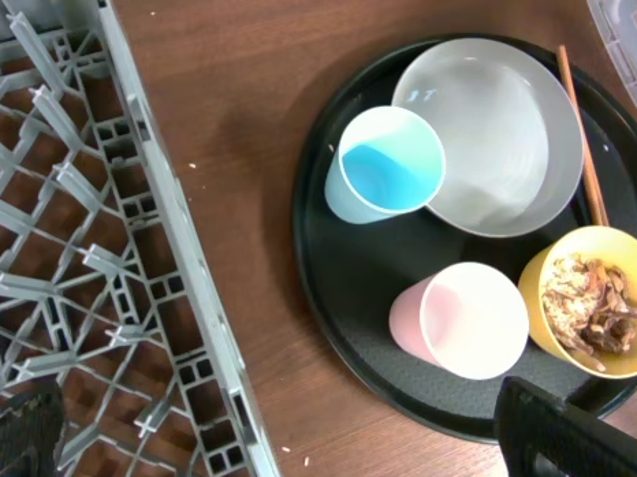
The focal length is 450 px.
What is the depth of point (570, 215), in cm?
41.5
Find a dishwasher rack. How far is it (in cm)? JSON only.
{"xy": [44, 186], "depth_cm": 33.9}
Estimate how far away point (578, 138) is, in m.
0.403
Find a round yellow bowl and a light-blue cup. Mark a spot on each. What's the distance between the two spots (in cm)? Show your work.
Round yellow bowl: pixel (603, 243), depth ≈ 37.5 cm
Light-blue cup: pixel (384, 178), depth ≈ 36.1 cm
Gap in the image plane ≈ 19.8 cm
Depth gap = 37.5 − 36.1 = 1.4 cm
Straight-line distance = √(gap in the image plane² + depth gap²) = √(19.8² + 1.4²) = 19.8 cm
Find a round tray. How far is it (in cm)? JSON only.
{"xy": [362, 261], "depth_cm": 37.9}
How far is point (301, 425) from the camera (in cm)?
35.1
